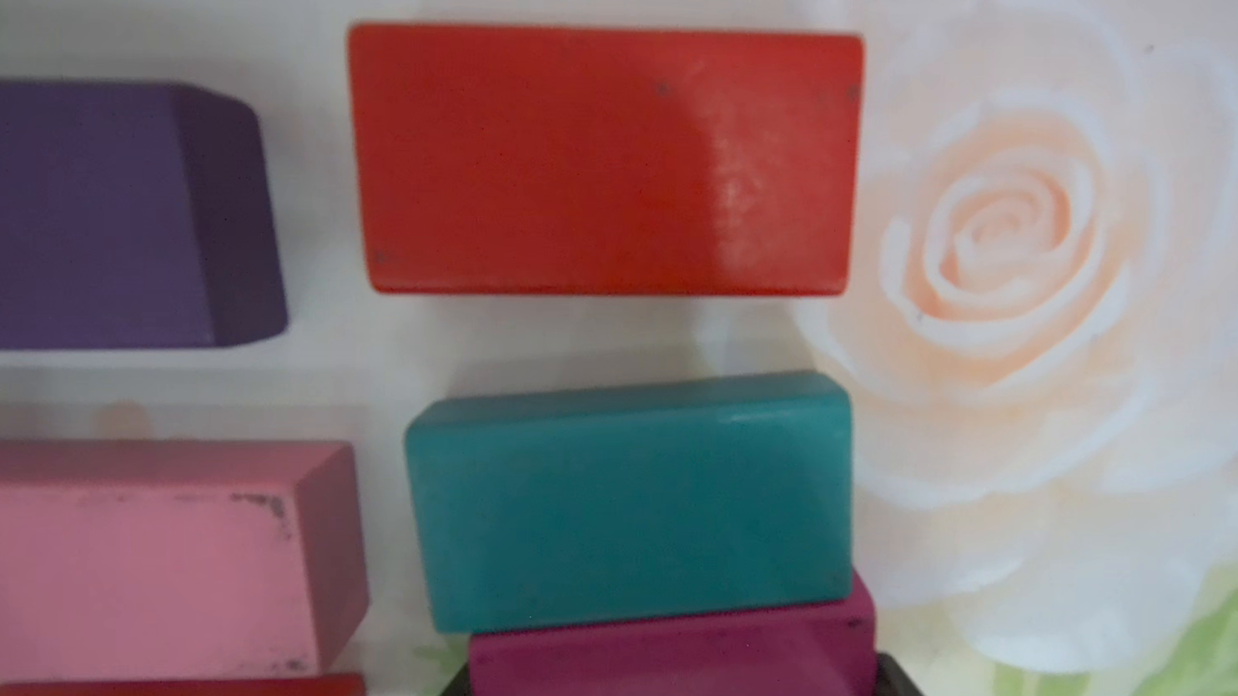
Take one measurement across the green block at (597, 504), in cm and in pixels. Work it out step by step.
Real size: about 6.1 cm
Edges: (416, 519), (851, 485)
Size in pixels = sqrt((851 - 416)^2 + (519 - 485)^2) = 436 px
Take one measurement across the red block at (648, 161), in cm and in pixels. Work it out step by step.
Real size: about 6.2 cm
Edges: (358, 157), (854, 165)
Size in pixels = sqrt((854 - 358)^2 + (165 - 157)^2) = 496 px
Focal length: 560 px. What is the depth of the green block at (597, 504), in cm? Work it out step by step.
Distance from the camera = focal length * real size / size in pixels = 560 * 6.1 / 436 = 7.8 cm
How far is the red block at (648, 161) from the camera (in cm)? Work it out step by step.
Distance from the camera = focal length * real size / size in pixels = 560 * 6.2 / 496 = 7.0 cm
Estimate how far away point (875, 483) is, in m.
0.096
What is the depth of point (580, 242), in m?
0.073
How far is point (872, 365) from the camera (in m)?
0.091
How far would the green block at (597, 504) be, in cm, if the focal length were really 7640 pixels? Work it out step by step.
Distance from the camera = focal length * real size / size in pixels = 7640 * 6.1 / 436 = 106.9 cm
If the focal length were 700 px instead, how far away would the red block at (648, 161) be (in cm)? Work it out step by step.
Distance from the camera = focal length * real size / size in pixels = 700 * 6.2 / 496 = 8.8 cm
